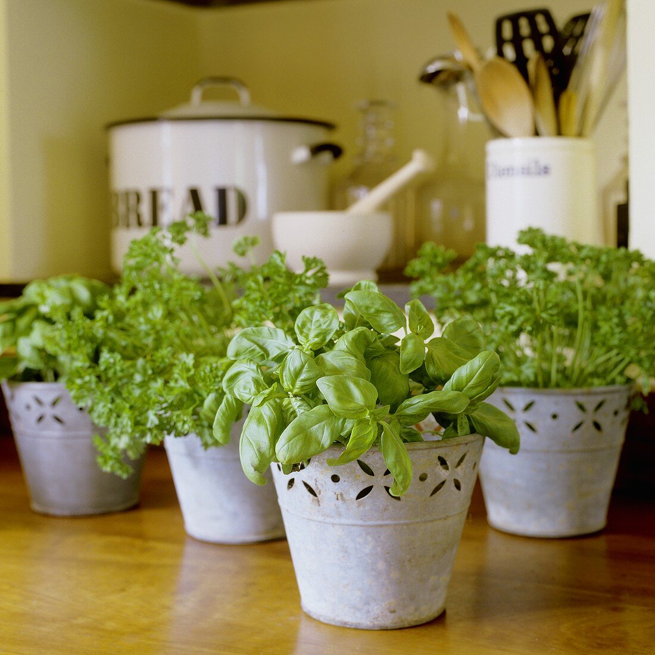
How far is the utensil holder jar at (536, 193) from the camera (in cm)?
99.0
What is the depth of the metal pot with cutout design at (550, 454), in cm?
80.8
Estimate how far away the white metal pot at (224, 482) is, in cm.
81.7
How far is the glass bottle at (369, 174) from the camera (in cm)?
143.0
